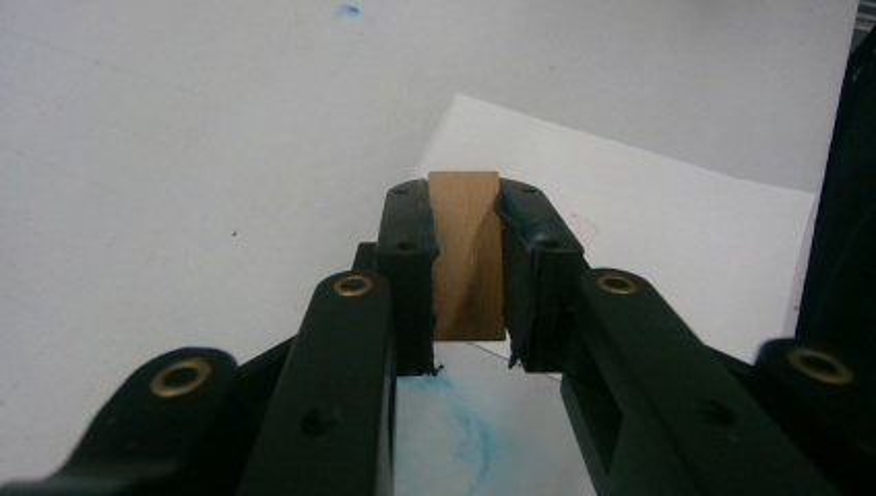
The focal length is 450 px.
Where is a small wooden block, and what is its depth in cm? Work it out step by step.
Location: (465, 267)
Endpoints: (465, 171), (470, 340)
Size in the image = √((470 − 465)² + (340 − 171)²) = 169 px
Physical size ≈ 3.9 cm
Depth = focal length × physical size / size in the image = 450 × 3.9 / 169 = 10.4 cm
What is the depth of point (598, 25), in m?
0.210
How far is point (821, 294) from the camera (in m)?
0.156
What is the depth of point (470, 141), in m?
0.195
